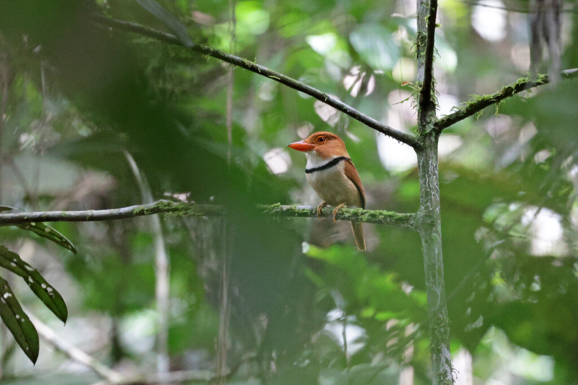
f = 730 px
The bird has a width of 59 millimetres.
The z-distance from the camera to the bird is 888 millimetres.
